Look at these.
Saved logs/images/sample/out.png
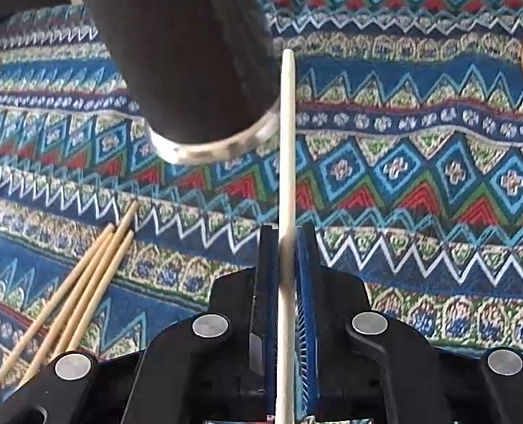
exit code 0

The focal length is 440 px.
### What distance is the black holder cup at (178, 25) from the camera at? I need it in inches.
8.5 inches

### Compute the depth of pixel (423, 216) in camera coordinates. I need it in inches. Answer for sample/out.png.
8.9 inches

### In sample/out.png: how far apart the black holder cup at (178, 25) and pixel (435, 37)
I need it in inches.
8.2 inches

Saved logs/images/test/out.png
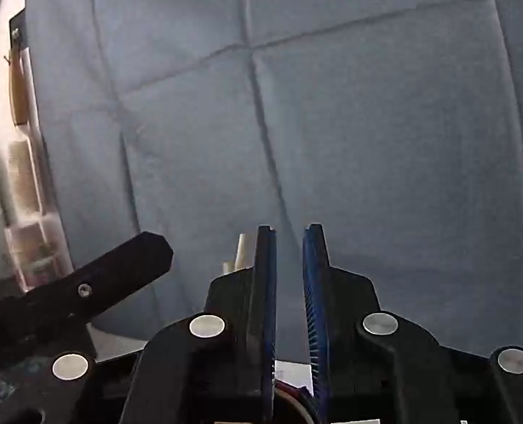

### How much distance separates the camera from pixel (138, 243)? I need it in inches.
6.7 inches

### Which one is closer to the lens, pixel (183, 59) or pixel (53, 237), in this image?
pixel (183, 59)

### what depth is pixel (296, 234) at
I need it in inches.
15.2 inches

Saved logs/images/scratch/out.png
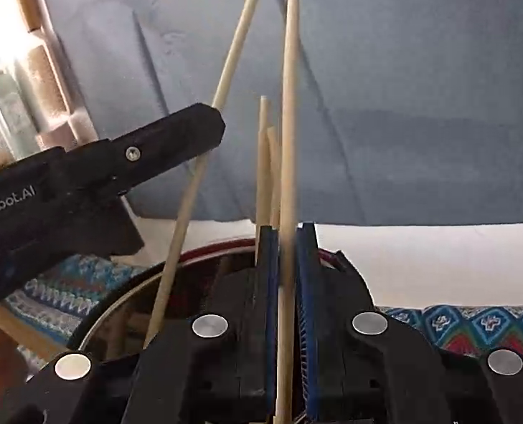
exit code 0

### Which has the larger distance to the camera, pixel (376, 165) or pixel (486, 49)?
pixel (376, 165)

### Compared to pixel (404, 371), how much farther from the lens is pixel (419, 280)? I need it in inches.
13.0 inches

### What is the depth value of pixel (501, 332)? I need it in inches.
10.4 inches

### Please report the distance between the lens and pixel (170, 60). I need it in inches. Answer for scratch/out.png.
17.3 inches

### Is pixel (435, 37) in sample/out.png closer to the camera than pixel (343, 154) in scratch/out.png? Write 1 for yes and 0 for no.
1

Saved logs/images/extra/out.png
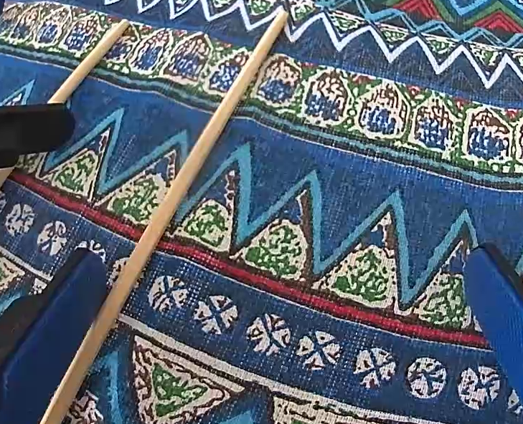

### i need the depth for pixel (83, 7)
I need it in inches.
6.9 inches

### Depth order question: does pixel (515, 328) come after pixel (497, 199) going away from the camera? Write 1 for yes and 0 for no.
0

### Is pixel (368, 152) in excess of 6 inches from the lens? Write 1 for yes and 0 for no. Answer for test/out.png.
1

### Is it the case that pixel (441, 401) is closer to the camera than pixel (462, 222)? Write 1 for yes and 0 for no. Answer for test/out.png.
1

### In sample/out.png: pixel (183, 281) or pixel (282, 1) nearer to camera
pixel (183, 281)

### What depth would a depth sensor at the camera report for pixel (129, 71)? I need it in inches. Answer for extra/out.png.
6.1 inches

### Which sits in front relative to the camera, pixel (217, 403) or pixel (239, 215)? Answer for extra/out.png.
pixel (217, 403)

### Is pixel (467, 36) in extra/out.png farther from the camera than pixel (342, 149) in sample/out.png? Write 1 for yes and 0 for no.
0

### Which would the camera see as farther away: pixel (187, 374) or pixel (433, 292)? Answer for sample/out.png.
pixel (433, 292)

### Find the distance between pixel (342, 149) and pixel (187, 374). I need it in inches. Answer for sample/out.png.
8.7 inches

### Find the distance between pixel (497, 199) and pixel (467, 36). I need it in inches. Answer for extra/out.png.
2.9 inches

